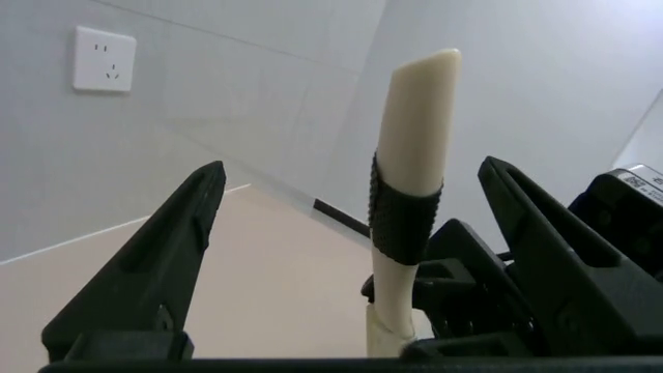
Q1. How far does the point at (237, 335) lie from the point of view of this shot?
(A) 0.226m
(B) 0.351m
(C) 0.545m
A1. (C) 0.545m

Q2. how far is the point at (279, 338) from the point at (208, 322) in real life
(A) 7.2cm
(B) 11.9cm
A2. (B) 11.9cm

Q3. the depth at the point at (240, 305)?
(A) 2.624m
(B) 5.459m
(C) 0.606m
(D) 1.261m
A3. (C) 0.606m

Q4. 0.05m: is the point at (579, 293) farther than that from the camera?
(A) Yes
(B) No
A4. (A) Yes

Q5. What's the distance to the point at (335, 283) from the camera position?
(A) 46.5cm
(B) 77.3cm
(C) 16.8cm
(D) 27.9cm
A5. (B) 77.3cm

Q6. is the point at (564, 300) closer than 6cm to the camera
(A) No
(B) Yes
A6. (A) No

